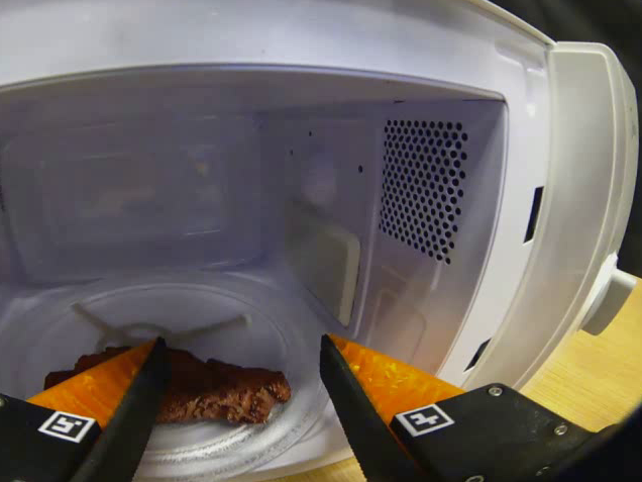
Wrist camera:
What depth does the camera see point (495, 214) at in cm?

10.4 cm

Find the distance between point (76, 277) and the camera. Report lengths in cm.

22.9 cm

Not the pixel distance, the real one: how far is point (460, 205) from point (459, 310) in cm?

4.9 cm

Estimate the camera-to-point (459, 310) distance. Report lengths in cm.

12.5 cm

